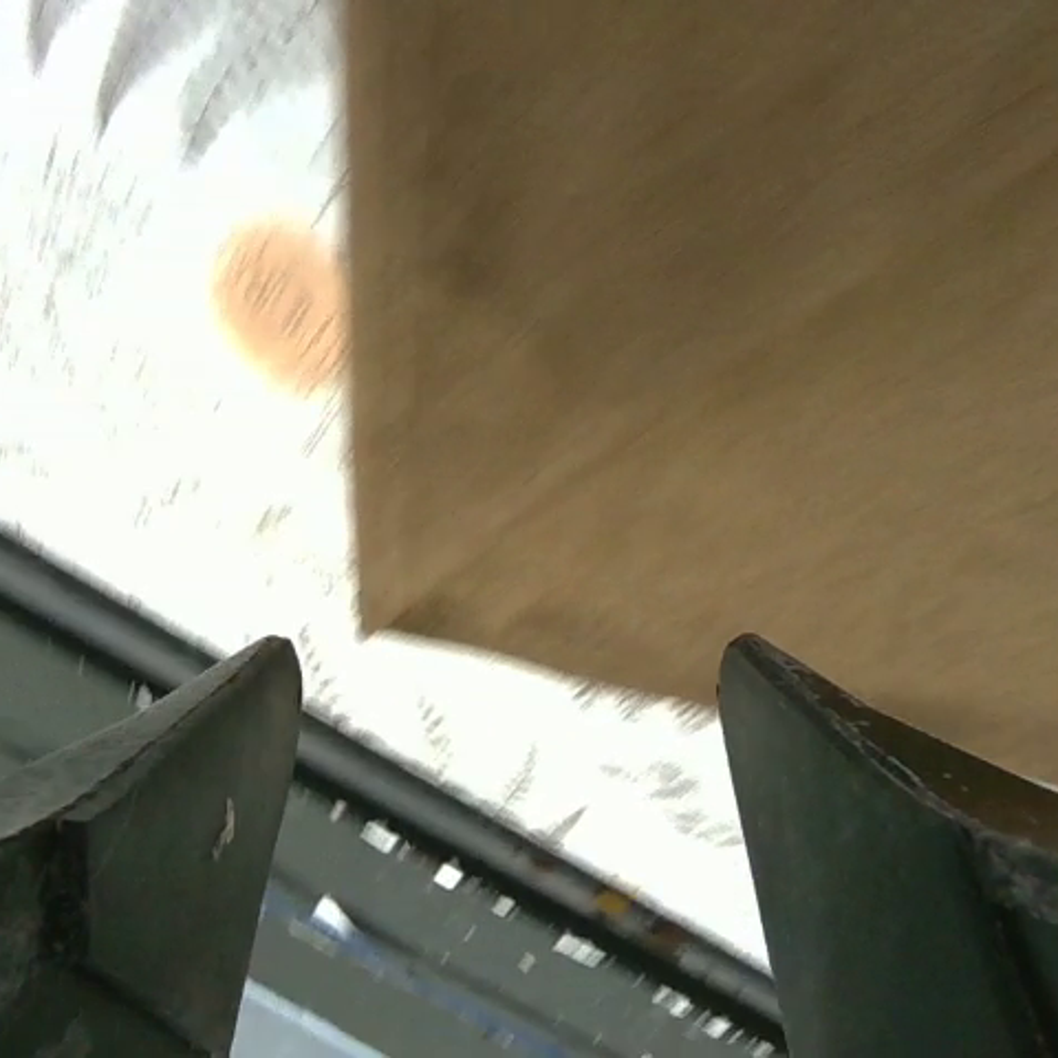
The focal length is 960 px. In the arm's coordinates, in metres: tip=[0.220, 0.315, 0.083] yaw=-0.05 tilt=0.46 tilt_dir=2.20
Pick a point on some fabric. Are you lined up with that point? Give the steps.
Fabric: pixel (898, 309)
Going straight down, the gripper lands at: (613, 463)
Gap right in the image ≈ 0.053 m
Gap up in the image ≈ 0.039 m
Image right, in the arm's axes = (cos(yaw), sin(yaw)) = (cos(-0.05), sin(-0.05)) = (0.999, -0.050)
Image up, in the arm's axes = (-sin(yaw), cos(yaw)) = (0.050, 0.999)
Move = gap right * image right + gap up * image up = 0.053 * (0.999, -0.050) + 0.039 * (0.050, 0.999) = (0.055, 0.036) m
Goal = tip + move = (0.220, 0.315) + (0.055, 0.036) = (0.275, 0.351) m
Distance to move = sqrt(0.055^2 + 0.036^2) = 0.066 m
Lined up (within 0.02 m)? 0.066 >= 0.02, so no
